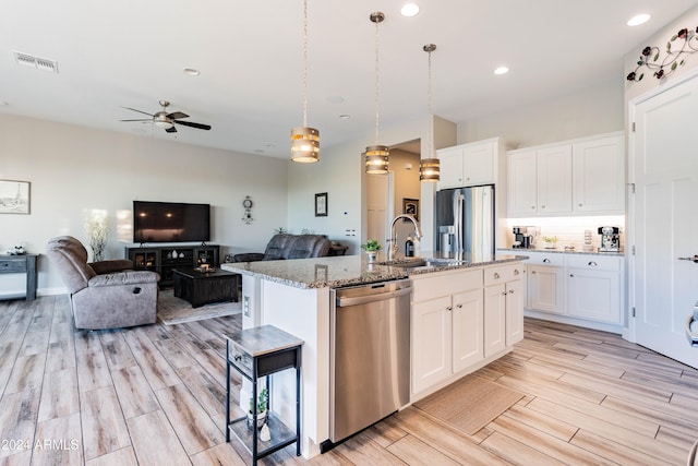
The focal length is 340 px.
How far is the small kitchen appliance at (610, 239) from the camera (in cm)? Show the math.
Endpoints: (608, 226), (608, 252)
Physical size ≈ 31.4 cm
Size in pixels = 252 - 226 = 26 px
Depth = focal length × physical size / size in pixels = 340 × 31.4 / 26 = 410.6 cm
